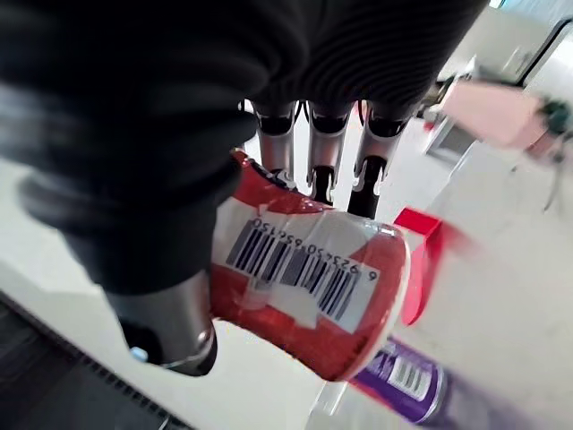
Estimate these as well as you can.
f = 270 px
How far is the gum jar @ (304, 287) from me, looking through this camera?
The gum jar @ (304, 287) sits about 9.3 cm away.
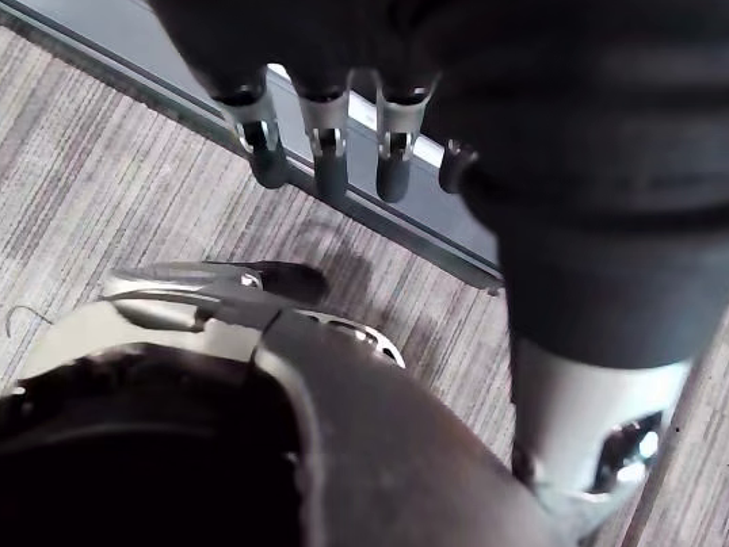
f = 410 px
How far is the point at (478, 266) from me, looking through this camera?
The point at (478, 266) sits about 46.6 cm away.
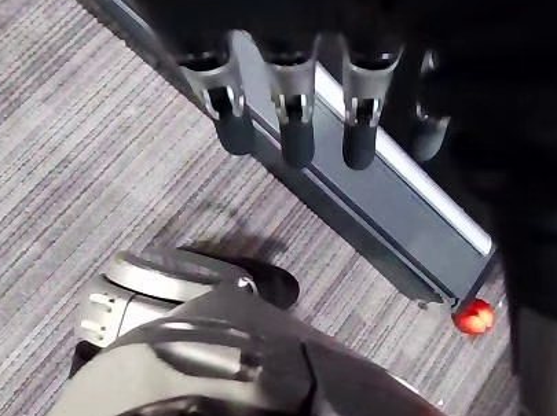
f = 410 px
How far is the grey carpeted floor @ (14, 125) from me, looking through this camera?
The grey carpeted floor @ (14, 125) sits about 55.5 cm away.
